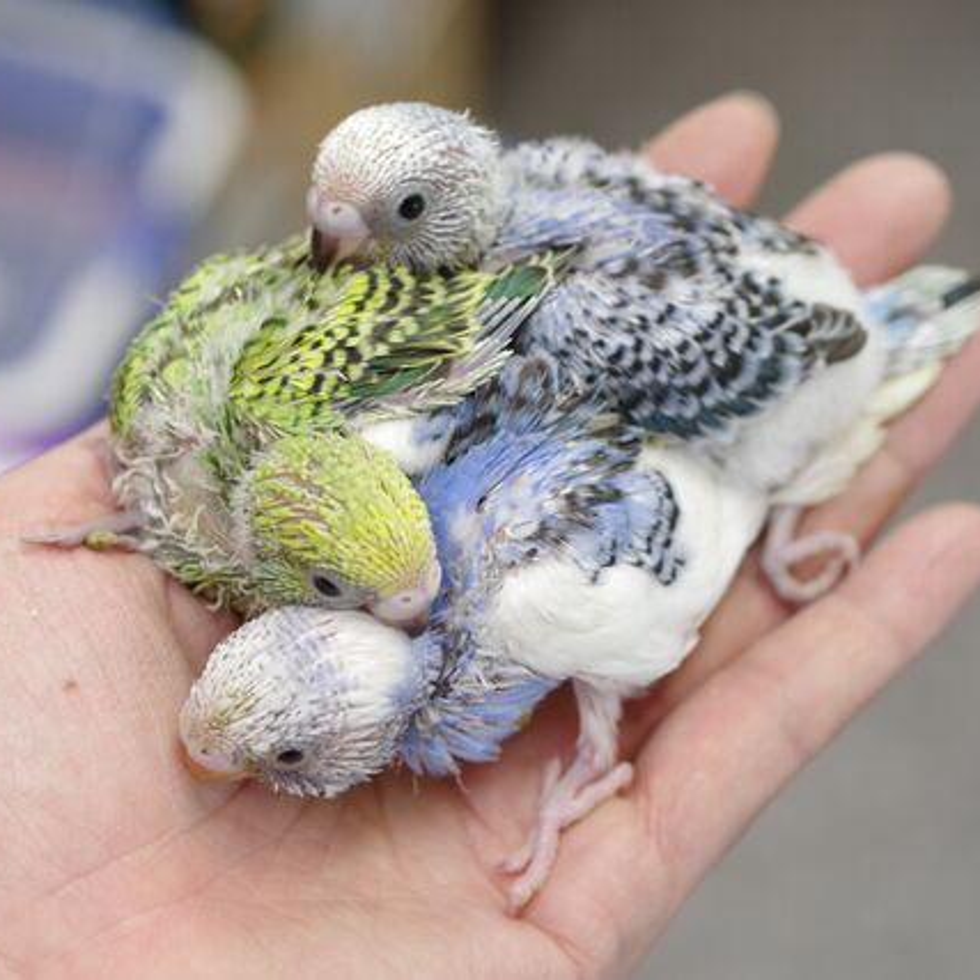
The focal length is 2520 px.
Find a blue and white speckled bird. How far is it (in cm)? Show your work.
Position in the image: (652, 301)
Edge pixels: (322, 145), (891, 411)
Span in pixels = sqrt((891 - 322)**2 + (411 - 145)**2) = 628 px
Physical span ~ 8.5 cm
Depth = focal length * physical span / span in pixels = 2520 * 8.5 / 628 = 34.1 cm
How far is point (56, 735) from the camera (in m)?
0.318
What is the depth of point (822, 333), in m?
0.344
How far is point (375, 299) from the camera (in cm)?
32.9
